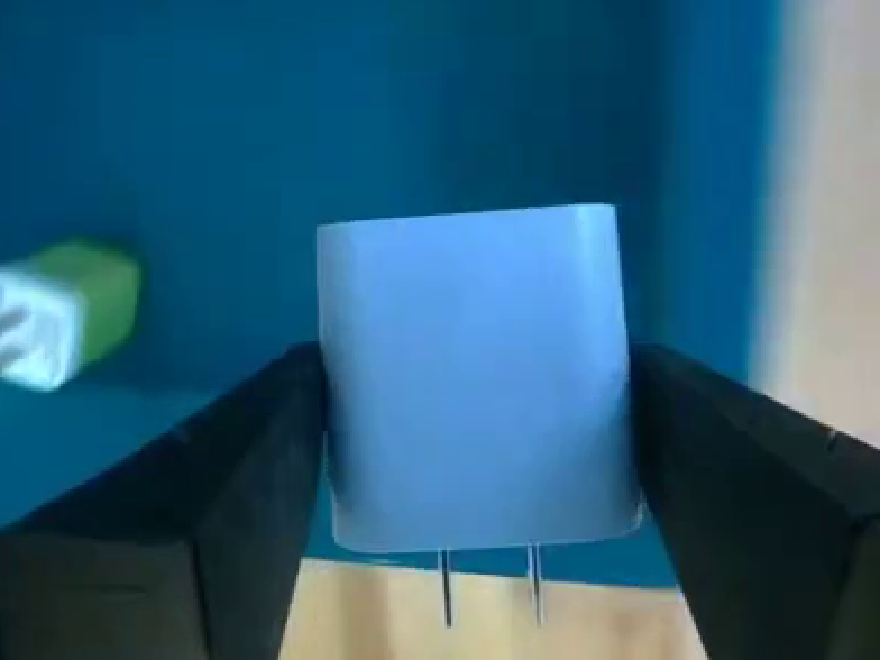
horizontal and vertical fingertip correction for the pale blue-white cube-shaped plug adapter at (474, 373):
Left: 4 millimetres, then up: 8 millimetres
